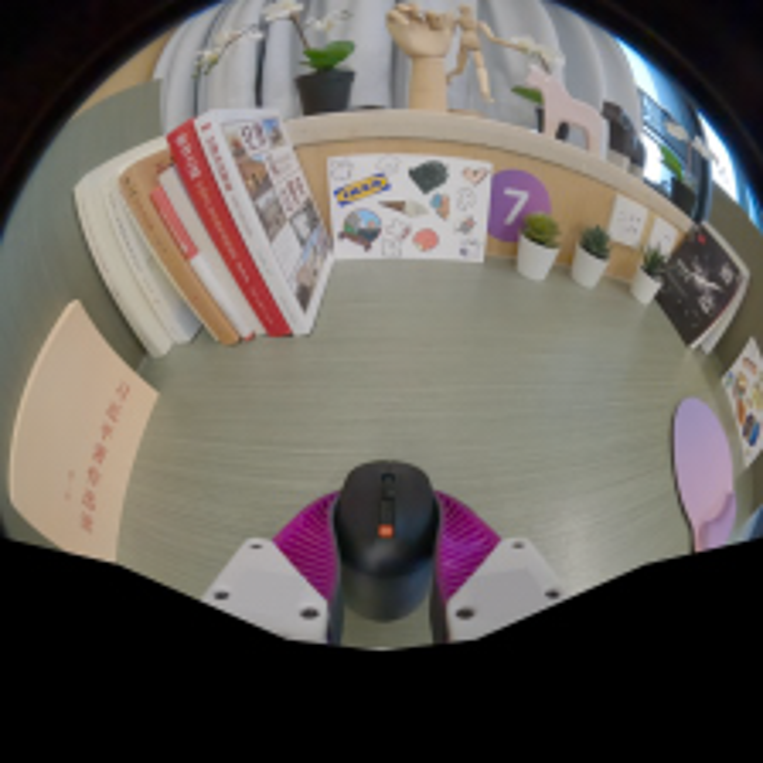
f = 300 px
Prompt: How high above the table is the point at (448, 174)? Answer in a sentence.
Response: The point at (448, 174) is 12.4 centimetres above the table.

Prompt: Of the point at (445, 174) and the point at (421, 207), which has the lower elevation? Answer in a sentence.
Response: Of the point at (445, 174) and the point at (421, 207), the point at (421, 207) is lower.

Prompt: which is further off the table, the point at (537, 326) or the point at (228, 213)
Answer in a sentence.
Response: Of the point at (537, 326) and the point at (228, 213), the point at (228, 213) is higher.

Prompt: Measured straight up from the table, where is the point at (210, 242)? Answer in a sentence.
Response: Relative to the table, the height of the point at (210, 242) is 12.0 centimetres.

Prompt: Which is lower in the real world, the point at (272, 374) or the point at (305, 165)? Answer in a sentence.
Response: The one that's lower is the point at (272, 374).

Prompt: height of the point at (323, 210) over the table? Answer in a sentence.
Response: Measured up from the table, the point at (323, 210) is at 7.5 centimetres.

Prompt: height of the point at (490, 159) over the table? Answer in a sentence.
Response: Relative to the table, the height of the point at (490, 159) is 15.4 centimetres.

